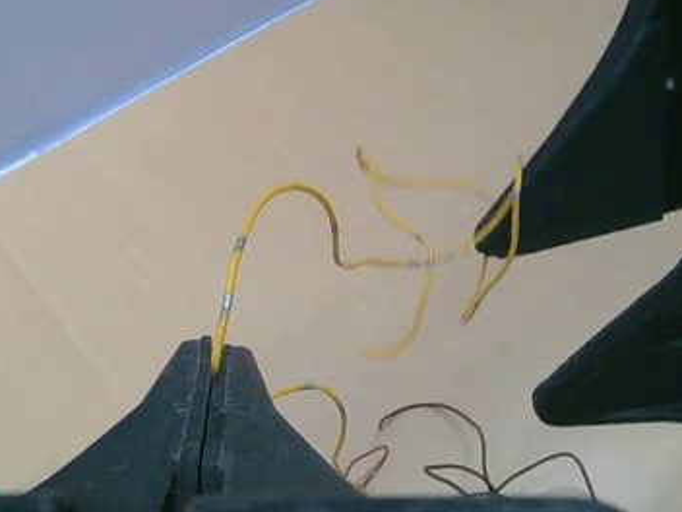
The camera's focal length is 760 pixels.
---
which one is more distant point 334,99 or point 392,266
Farther: point 334,99
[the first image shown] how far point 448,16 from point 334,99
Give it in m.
About 0.145 m, straight-line.
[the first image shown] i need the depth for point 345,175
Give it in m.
Roughly 0.560 m.
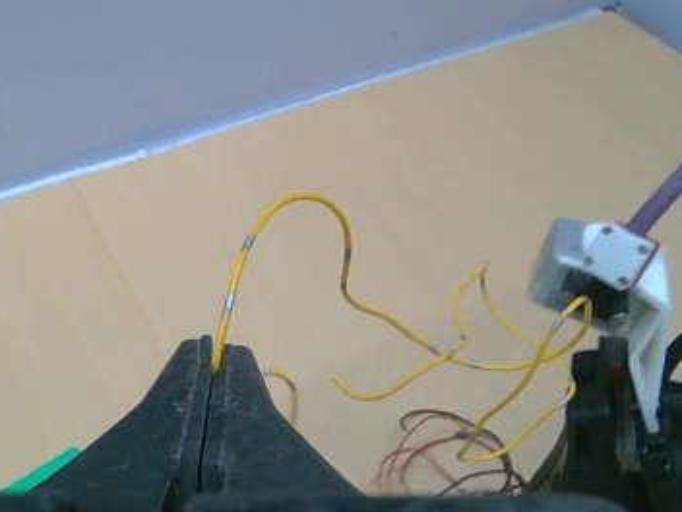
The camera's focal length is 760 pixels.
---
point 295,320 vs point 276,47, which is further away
It's point 276,47.
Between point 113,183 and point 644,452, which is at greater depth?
Point 113,183 is farther.
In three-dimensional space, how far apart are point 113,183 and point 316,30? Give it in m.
roughly 0.218 m
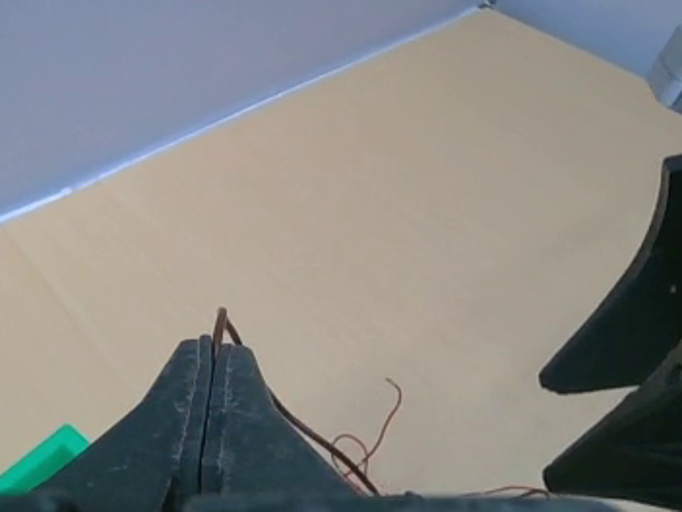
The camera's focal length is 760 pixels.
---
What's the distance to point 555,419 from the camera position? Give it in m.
About 0.495 m.
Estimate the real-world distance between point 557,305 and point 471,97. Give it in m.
0.274 m or so.
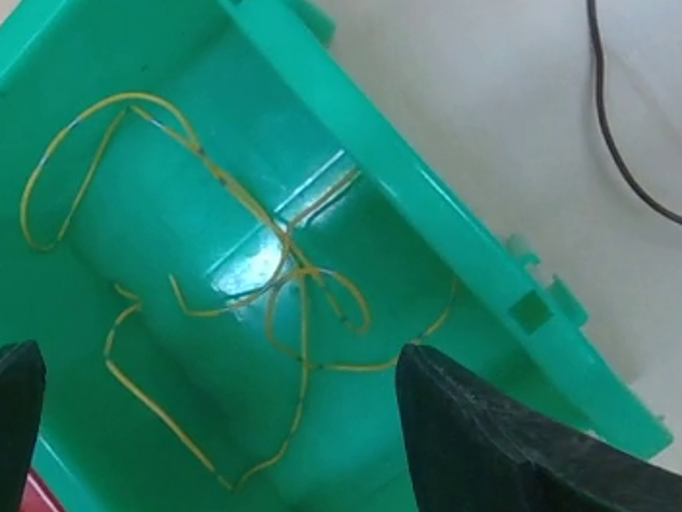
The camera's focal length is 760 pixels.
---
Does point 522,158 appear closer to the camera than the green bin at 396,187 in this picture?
no
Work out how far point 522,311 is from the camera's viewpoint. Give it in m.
Close to 0.164 m.
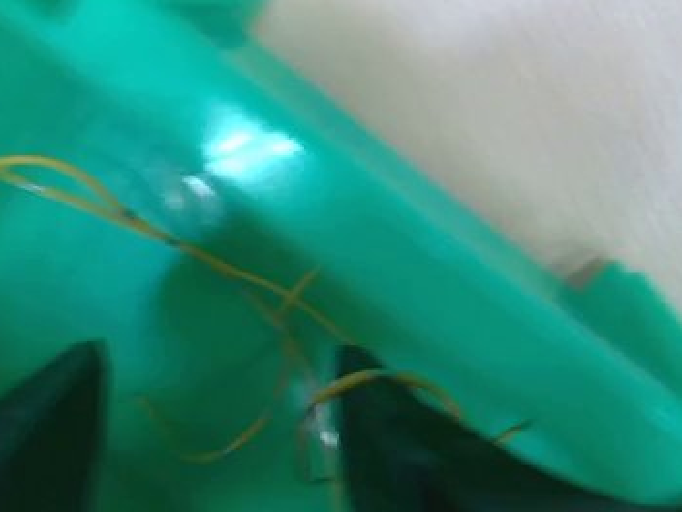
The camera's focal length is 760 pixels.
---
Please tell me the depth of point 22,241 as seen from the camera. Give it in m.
About 0.164 m from the camera.
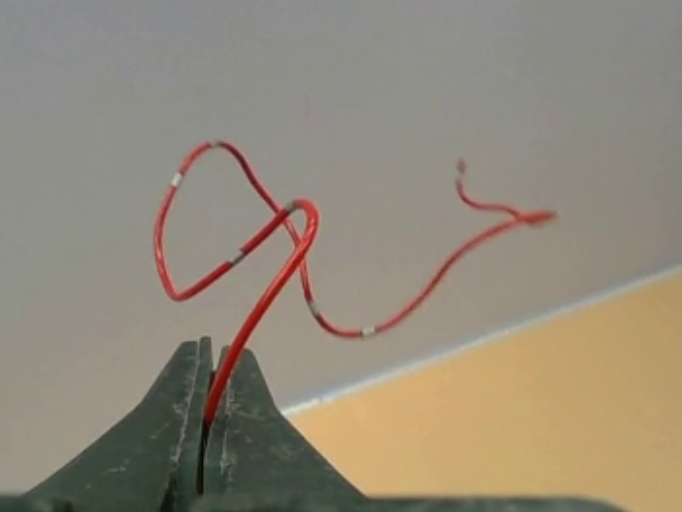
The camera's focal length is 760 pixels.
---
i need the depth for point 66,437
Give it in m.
I'd say 0.712 m.
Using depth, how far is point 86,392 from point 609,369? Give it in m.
About 0.542 m, straight-line.
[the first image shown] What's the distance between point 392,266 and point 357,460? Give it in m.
0.139 m or so.
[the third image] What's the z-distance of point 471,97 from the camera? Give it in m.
Its depth is about 0.763 m.
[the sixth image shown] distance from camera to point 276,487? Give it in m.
0.078 m, roughly.
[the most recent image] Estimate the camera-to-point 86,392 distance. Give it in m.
0.695 m.
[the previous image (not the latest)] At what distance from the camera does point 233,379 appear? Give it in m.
Maybe 0.168 m.
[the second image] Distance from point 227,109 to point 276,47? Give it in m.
Estimated: 0.067 m.
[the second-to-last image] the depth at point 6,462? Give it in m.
Depth: 0.083 m.
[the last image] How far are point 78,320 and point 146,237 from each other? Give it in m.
Around 0.100 m.
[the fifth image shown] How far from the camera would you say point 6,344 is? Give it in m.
About 0.173 m from the camera.
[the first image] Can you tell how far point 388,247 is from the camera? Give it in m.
Around 0.516 m.
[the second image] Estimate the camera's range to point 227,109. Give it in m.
Depth: 0.661 m.
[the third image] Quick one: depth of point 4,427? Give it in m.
It's 0.468 m away.
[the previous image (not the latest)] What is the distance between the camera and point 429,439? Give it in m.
Maybe 0.096 m.
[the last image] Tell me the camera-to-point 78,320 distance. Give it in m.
0.652 m.
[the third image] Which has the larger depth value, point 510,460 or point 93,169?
Point 93,169 is the farther one.
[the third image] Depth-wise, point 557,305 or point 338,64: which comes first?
point 557,305
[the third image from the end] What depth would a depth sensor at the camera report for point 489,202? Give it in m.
Depth: 0.227 m.
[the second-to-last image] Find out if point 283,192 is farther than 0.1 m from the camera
no
